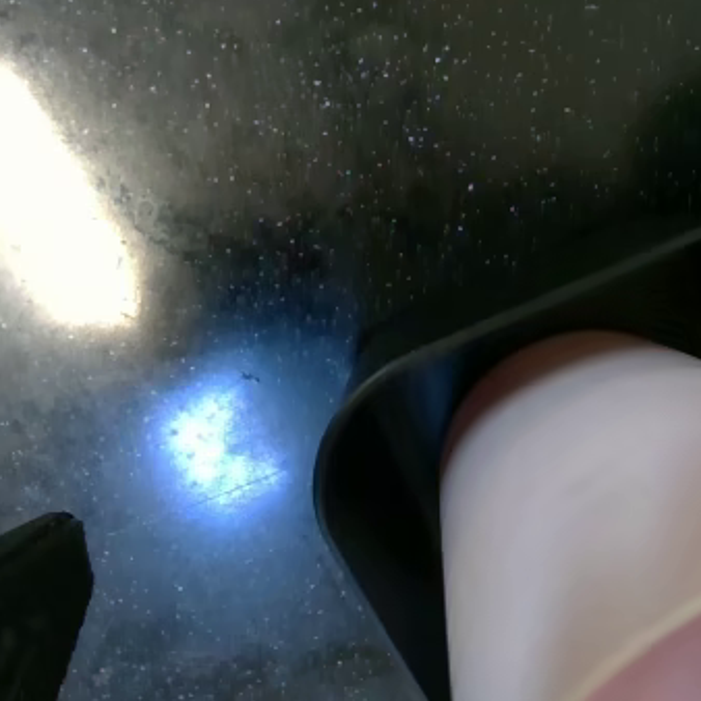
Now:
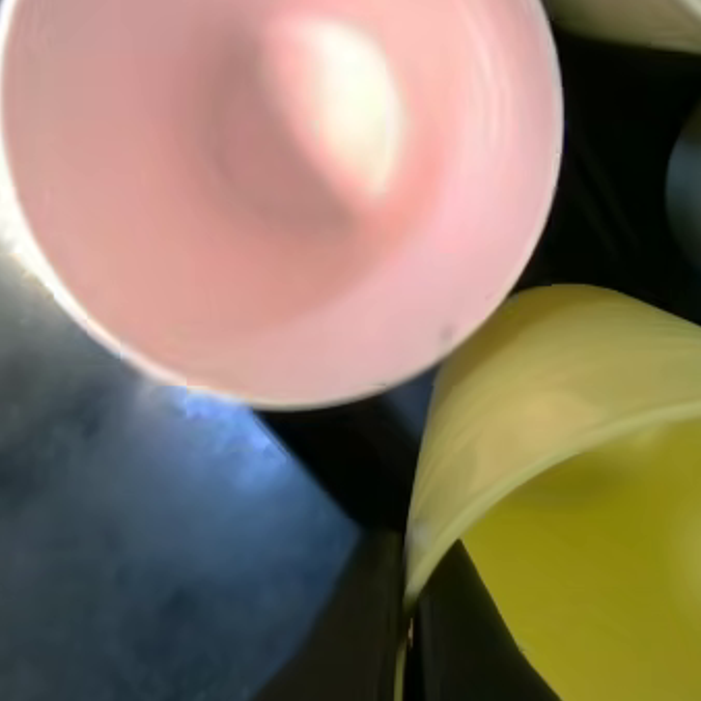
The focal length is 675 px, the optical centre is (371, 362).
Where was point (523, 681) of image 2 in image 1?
on the gripper
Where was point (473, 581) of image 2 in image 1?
on the gripper
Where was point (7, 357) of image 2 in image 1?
[168, 625]
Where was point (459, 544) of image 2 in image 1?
on the gripper
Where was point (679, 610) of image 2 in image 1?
out of view
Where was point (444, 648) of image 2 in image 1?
on the gripper
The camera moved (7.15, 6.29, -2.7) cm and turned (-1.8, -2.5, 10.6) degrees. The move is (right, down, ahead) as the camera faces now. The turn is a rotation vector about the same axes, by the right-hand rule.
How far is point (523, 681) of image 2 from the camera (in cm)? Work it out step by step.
Same point in image 1: it moves with the camera, so can't triangulate
Depth: about 6.5 cm
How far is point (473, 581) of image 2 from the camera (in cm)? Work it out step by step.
Same point in image 1: it moves with the camera, so can't triangulate
Depth: about 8.3 cm
